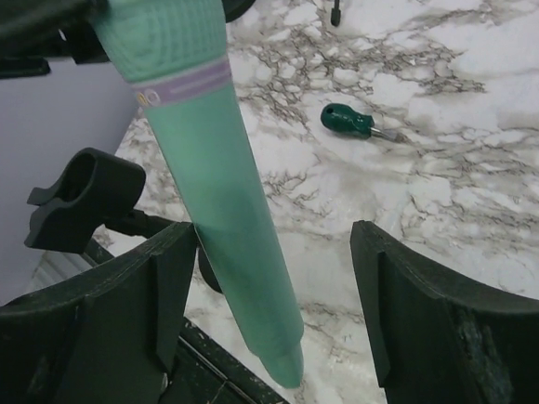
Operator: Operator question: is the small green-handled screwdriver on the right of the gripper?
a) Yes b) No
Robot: a
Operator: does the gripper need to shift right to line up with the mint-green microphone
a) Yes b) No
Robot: b
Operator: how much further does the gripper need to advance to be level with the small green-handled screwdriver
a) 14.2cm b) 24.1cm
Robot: b
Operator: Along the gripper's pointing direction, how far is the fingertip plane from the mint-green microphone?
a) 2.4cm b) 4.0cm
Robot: a
